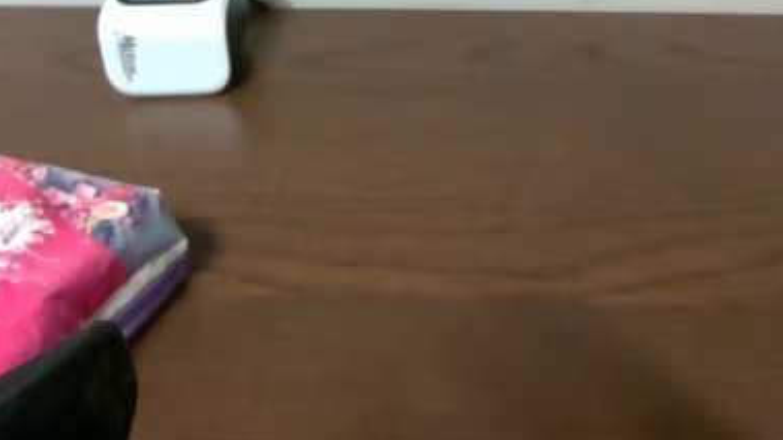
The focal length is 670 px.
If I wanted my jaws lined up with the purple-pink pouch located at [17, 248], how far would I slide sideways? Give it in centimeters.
17.1cm left
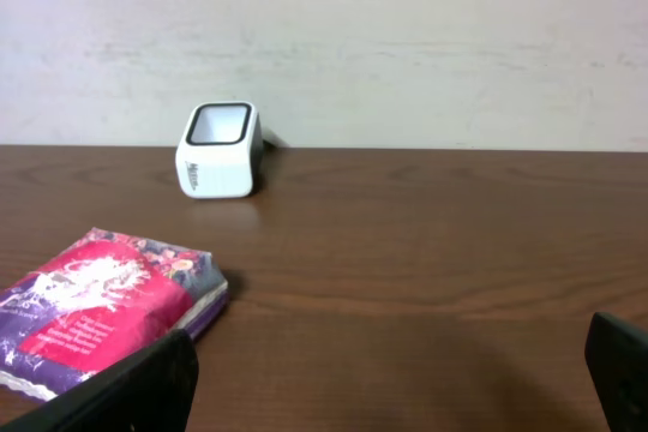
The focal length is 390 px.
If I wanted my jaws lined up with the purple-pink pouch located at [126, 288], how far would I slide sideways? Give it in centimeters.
17.2cm left
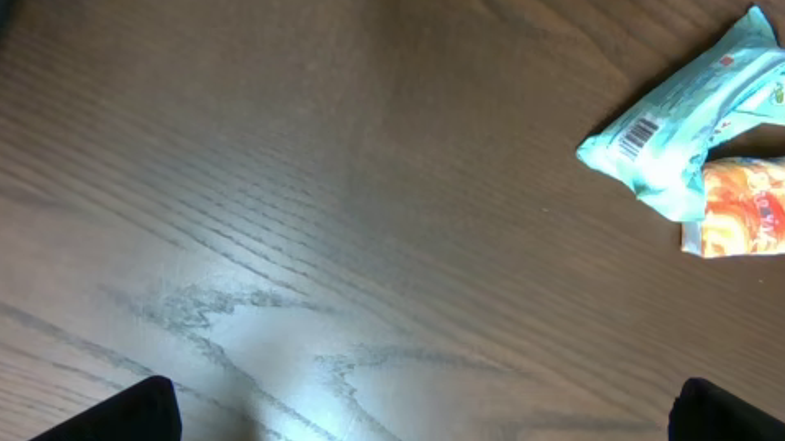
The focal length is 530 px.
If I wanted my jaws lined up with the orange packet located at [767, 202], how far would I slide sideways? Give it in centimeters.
18.9cm right
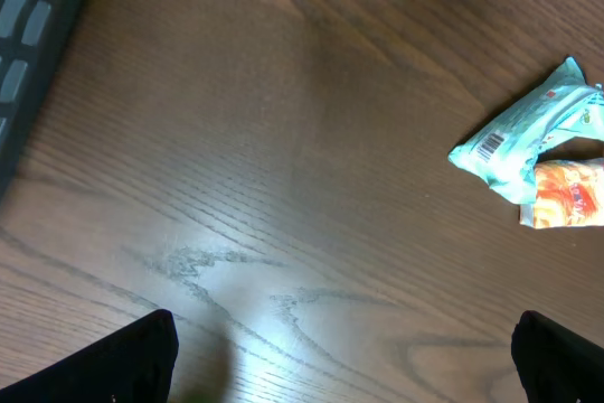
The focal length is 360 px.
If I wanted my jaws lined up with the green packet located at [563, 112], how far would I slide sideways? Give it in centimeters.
15.9cm right
